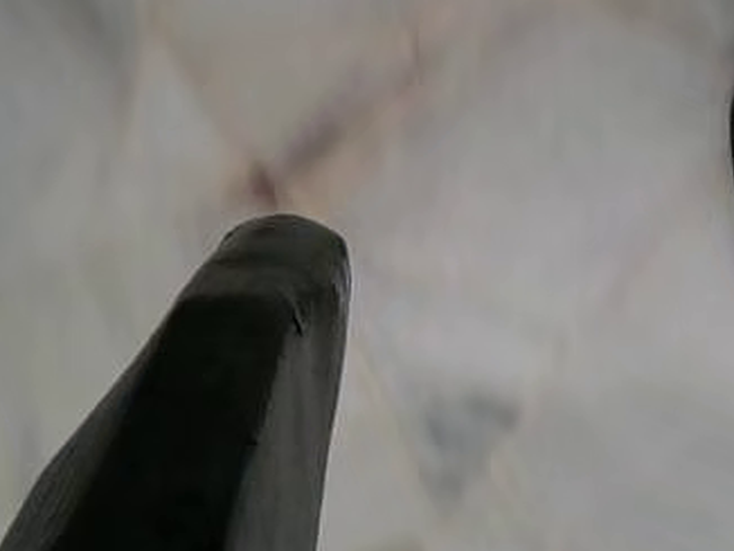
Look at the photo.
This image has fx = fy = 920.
Find the depth of the surface at 719,414. Report lengths in metres.
0.643
i need the depth for the surface at 106,277
Report lengths in metres.
0.767
the surface at 687,3 or the surface at 431,284 nearer to camera
surface at 687,3
Give me the direct distance from the surface at 106,277 to the surface at 442,547. Report lengths in metres.
0.341
Calculate the distance from the surface at 683,475 to the surface at 431,284. Report lengths in metres.
0.234
What's the range from the camera to the surface at 645,66? Report lengths in metres.
0.588
Range to the surface at 683,475? Report lengths in metres.
0.665
